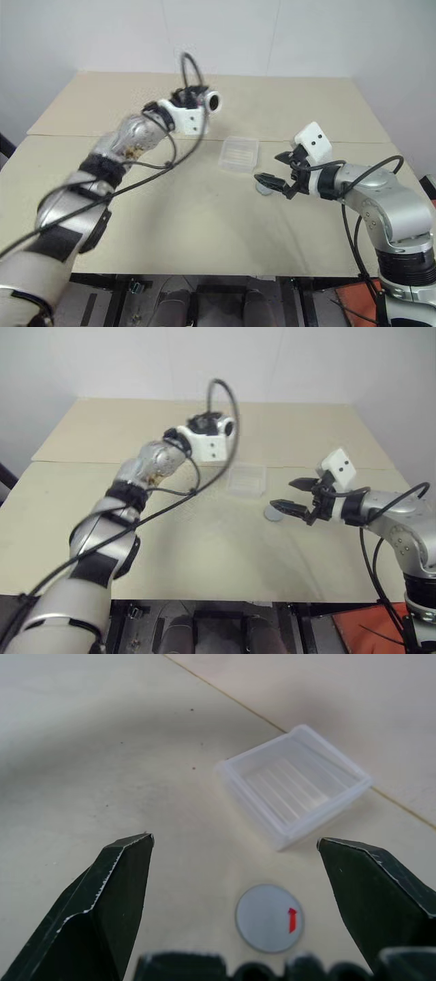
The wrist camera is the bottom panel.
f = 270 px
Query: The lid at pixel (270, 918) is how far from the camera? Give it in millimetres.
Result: 182 mm
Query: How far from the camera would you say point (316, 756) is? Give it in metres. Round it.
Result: 0.27 m
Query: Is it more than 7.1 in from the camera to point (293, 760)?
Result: Yes
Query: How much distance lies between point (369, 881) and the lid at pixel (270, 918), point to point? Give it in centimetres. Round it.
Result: 12 cm
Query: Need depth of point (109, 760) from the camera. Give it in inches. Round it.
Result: 10 in
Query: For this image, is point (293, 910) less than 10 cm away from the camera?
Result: No
